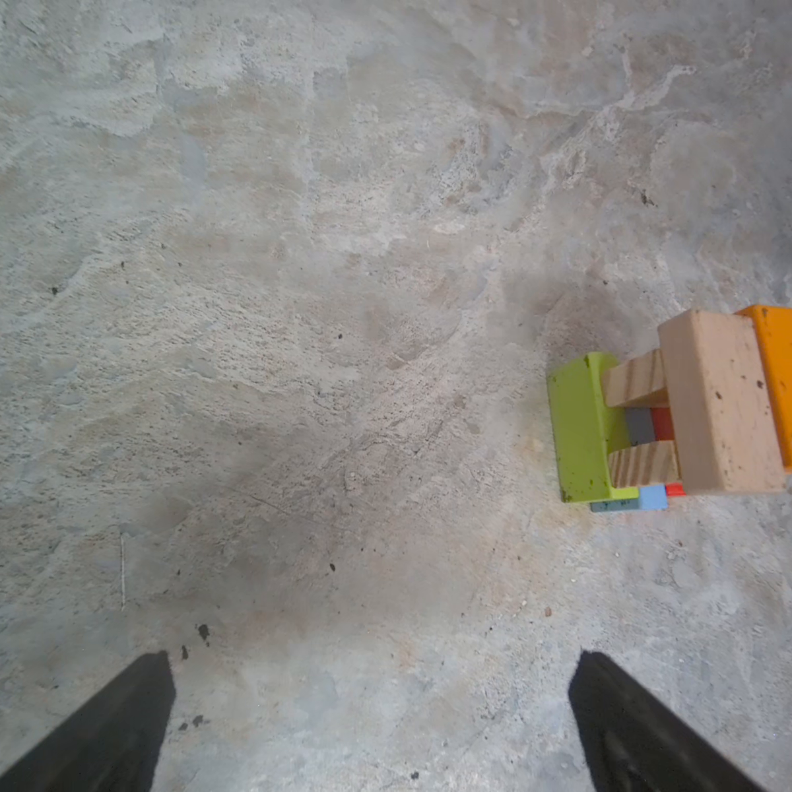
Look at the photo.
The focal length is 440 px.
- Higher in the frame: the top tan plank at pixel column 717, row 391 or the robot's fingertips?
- The top tan plank at pixel column 717, row 391 is higher in the frame.
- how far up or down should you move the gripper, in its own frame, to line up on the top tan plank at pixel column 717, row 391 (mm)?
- The up/down offset of the top tan plank at pixel column 717, row 391 from the tool axis, in the gripper frame, is 30 mm up.
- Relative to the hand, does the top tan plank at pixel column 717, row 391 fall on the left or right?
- To bring the tool in line with the top tan plank at pixel column 717, row 391, nudge it right.
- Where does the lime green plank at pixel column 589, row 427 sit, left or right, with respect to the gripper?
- The lime green plank at pixel column 589, row 427 lies to the gripper's right.
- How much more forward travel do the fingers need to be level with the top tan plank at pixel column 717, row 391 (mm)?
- In the gripper's forward direction, the gap from the tips to the top tan plank at pixel column 717, row 391 measures 74 mm.
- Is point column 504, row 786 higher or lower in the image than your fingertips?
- In the image, point column 504, row 786 appears lower than the fingertips.
